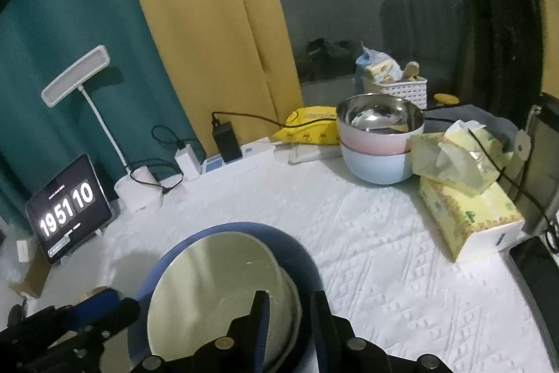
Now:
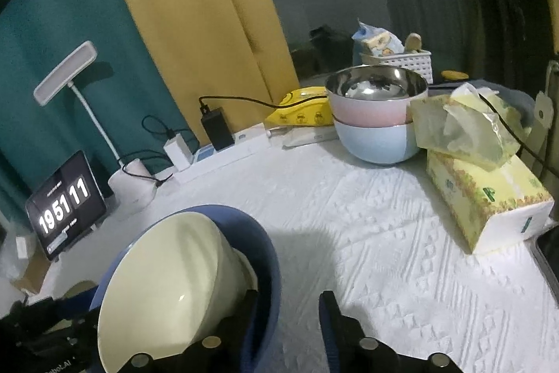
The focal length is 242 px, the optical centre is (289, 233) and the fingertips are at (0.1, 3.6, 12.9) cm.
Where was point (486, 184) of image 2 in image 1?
[468, 208]
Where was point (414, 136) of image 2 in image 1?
[411, 164]
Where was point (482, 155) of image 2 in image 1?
[466, 183]
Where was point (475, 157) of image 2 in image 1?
[460, 185]
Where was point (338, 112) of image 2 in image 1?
[346, 139]
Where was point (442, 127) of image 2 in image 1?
[435, 160]
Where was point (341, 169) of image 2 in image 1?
[344, 187]
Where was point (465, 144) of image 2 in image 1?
[453, 175]
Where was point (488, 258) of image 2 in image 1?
[468, 266]
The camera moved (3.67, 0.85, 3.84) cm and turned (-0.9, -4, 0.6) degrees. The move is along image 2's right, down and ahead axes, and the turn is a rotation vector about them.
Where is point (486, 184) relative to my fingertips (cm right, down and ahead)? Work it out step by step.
Match in image 1: (468, 208)
Lens distortion: too large to triangulate
Depth by eye ≈ 13.9 cm
Right of the camera ≈ 15.3 cm
Down from the camera ≈ -3.8 cm
Offset = (right, down, depth) - fingertips = (15.3, -3.8, 13.9) - (0.1, 3.6, 12.9) = (15.2, -7.4, 1.0) cm
Between the fingers? no
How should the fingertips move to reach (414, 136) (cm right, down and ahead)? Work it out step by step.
Match in image 1: (411, 164)
Lens distortion: too large to triangulate
Depth by eye ≈ 21.0 cm
Right of the camera ≈ 12.8 cm
Down from the camera ≈ -10.0 cm
Offset = (right, down, depth) - fingertips = (12.8, -10.0, 21.0) - (0.1, 3.6, 12.9) = (12.7, -13.6, 8.1) cm
Between the fingers? no
